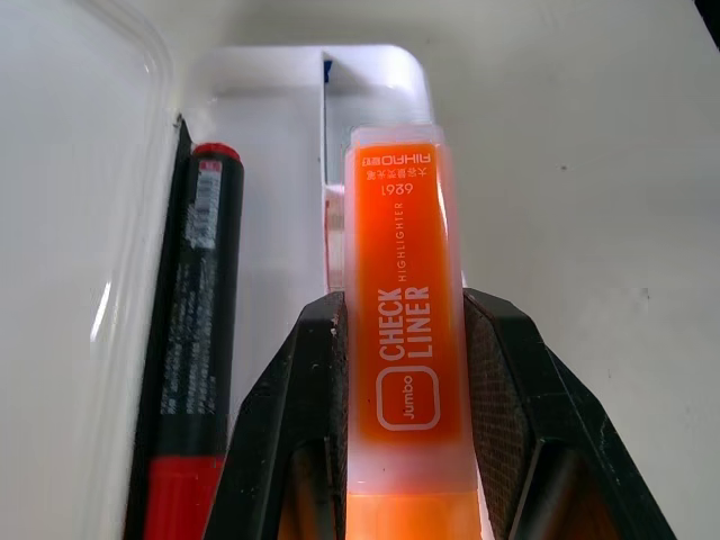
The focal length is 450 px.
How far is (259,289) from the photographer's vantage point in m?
0.138

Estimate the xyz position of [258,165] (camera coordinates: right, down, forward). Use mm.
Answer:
(-36, -38, 158)

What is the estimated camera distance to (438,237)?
100 millimetres

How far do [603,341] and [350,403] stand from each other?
3.72 inches

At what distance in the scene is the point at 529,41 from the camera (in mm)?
196

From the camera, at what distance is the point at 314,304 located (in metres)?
0.097

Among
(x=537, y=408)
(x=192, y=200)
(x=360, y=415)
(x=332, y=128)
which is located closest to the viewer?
(x=537, y=408)

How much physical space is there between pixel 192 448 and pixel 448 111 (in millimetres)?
147

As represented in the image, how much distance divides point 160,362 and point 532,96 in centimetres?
17.0

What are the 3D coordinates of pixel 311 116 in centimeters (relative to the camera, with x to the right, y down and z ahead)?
(-1.8, -5.9, 16.8)

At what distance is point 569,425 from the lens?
0.060 metres

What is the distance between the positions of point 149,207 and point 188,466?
73 millimetres

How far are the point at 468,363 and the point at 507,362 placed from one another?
0.90 inches

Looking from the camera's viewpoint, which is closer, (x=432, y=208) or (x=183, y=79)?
(x=432, y=208)

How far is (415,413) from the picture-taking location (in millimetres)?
88

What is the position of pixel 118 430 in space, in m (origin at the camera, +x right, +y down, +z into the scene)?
(-0.058, 0.038, 0.106)

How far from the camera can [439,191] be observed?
0.326ft

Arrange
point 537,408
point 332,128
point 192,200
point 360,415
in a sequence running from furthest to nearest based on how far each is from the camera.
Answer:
point 332,128 → point 192,200 → point 360,415 → point 537,408

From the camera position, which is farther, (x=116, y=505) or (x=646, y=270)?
(x=646, y=270)

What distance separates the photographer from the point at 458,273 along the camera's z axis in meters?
0.099

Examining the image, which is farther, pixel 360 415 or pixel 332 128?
pixel 332 128

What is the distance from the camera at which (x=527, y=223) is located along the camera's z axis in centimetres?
15.6

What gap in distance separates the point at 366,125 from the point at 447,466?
0.124 metres
